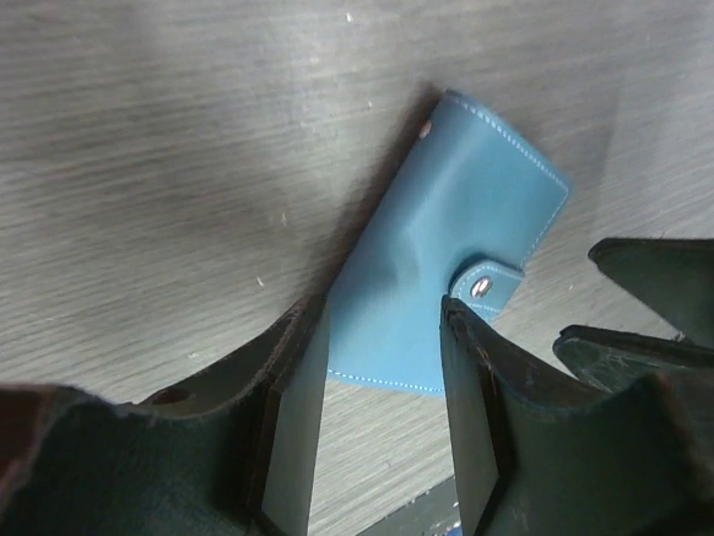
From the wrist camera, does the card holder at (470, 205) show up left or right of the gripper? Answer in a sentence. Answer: To center on the card holder at (470, 205), the arm must translate right.
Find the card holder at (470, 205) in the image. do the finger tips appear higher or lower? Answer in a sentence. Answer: The finger tips are lower in the image.
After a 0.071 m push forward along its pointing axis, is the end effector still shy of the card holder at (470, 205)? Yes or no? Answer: No.
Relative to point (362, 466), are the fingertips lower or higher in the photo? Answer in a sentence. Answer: In the photo, the fingertips appear higher than point (362, 466).
